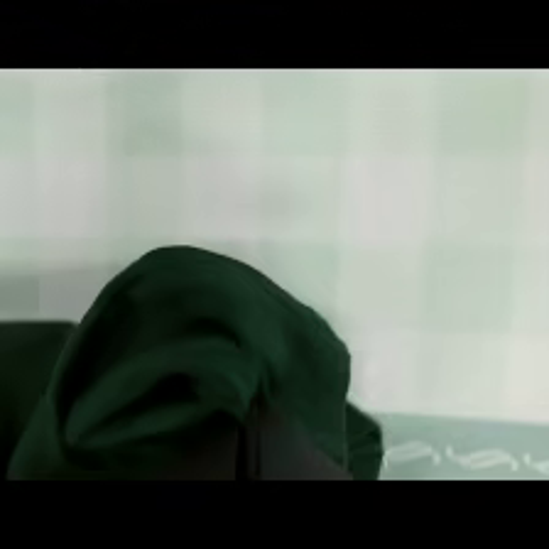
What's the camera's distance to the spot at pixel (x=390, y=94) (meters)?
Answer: Approximately 0.266 meters.
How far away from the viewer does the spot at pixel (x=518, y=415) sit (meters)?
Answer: Roughly 0.272 meters from the viewpoint.
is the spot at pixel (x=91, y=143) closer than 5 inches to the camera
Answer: No.
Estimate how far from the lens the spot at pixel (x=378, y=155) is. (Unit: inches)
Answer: Somewhere near 10.6 inches.
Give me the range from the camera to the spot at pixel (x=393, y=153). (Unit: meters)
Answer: 0.269 meters.
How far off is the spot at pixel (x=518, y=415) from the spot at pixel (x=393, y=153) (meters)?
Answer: They're about 0.140 meters apart.
